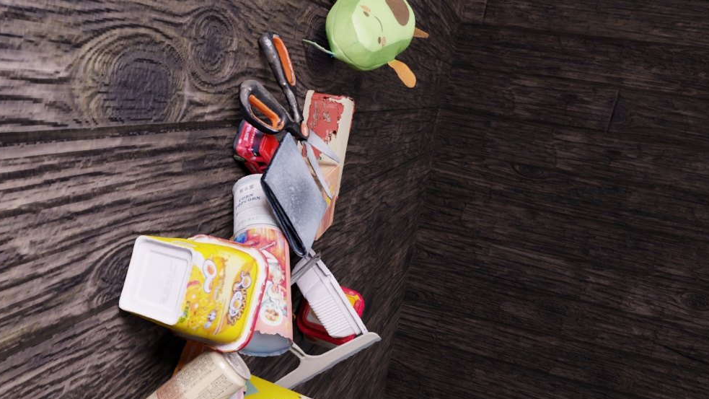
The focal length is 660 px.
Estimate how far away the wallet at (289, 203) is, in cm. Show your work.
Edge pixels: (286, 133), (303, 257)
Actual span parallel to the image plane ≈ 14.9 cm
Span in pixels = √((303 − 286)² + (257 − 133)²) = 125 px
Depth = focal length × actual span ÷ span in pixels = 660 × 14.9 ÷ 125 = 78.7 cm
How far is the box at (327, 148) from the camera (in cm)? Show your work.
Edge pixels: (346, 96), (326, 201)
Actual span parallel to the image plane ≈ 17.2 cm
Span in pixels = √((346 − 326)² + (201 − 96)²) = 107 px
Depth = focal length × actual span ÷ span in pixels = 660 × 17.2 ÷ 107 = 106.1 cm
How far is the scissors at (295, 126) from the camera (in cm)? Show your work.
Edge pixels: (259, 42), (332, 197)
Actual span parallel to the image plane ≈ 21.6 cm
Span in pixels = √((332 − 259)² + (197 − 42)²) = 171 px
Depth = focal length × actual span ÷ span in pixels = 660 × 21.6 ÷ 171 = 83.4 cm
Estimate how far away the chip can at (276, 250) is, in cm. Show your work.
Edge pixels: (256, 174), (267, 356)
Actual span parallel to the image plane ≈ 21.7 cm
Span in pixels = √((267 − 256)² + (356 − 174)²) = 182 px
Depth = focal length × actual span ÷ span in pixels = 660 × 21.7 ÷ 182 = 78.7 cm
